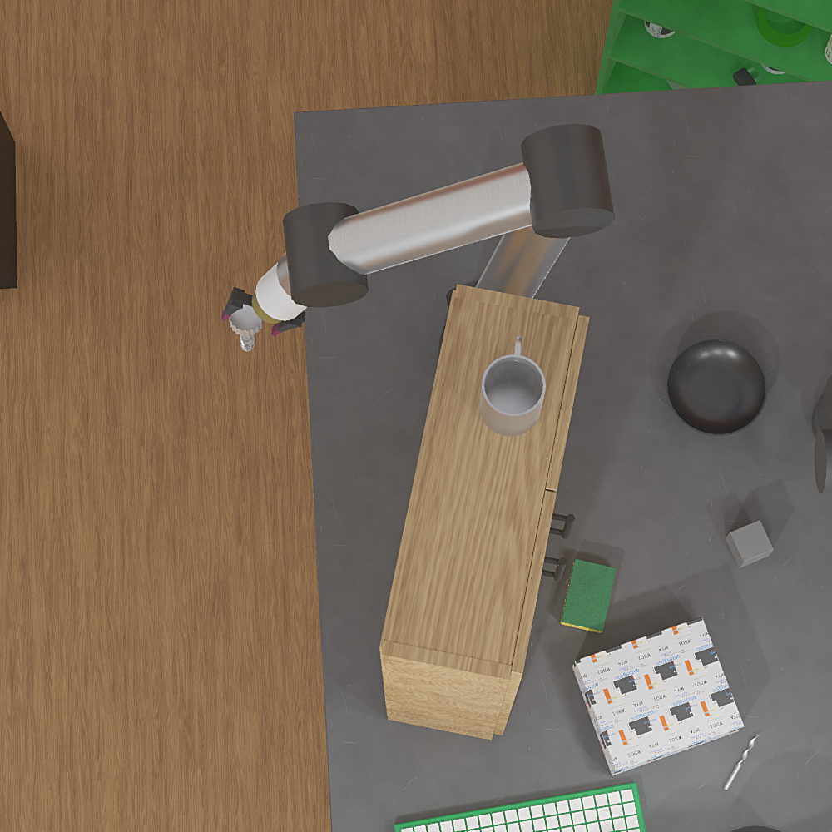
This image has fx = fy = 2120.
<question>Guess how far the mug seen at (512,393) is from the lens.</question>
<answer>Approx. 8.5 feet</answer>
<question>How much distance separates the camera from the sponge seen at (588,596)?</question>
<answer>Approx. 10.3 feet</answer>
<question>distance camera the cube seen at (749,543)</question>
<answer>Approx. 10.3 feet</answer>
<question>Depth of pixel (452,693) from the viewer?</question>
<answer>Approx. 8.9 feet</answer>
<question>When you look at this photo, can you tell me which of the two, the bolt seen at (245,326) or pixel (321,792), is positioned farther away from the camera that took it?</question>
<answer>Pixel (321,792)</answer>
